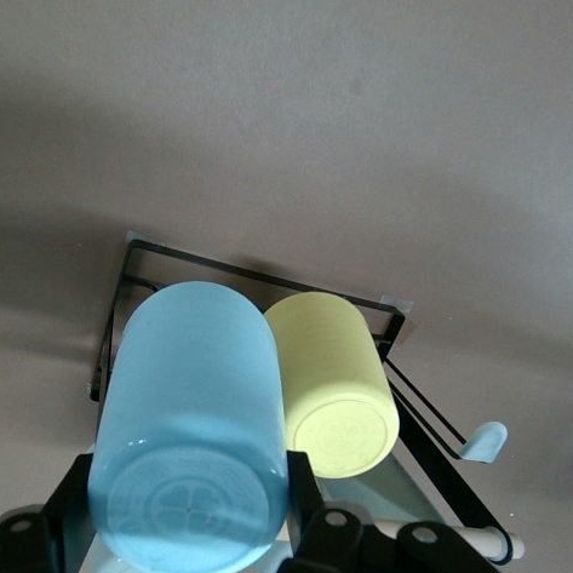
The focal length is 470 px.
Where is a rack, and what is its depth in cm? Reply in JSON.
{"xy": [250, 273], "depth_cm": 35.6}
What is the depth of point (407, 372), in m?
0.432
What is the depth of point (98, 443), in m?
0.135
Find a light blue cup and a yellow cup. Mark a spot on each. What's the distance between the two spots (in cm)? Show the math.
Light blue cup: pixel (192, 454), depth: about 12.3 cm
Yellow cup: pixel (334, 382), depth: about 21.6 cm
Offset across the image: about 6.0 cm
Depth offset = 21.6 - 12.3 = 9.3 cm
Straight-line distance = sqrt(offset across the image^2 + depth offset^2) = sqrt(6.0^2 + 9.3^2) = 11.1 cm
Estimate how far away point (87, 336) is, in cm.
35.3
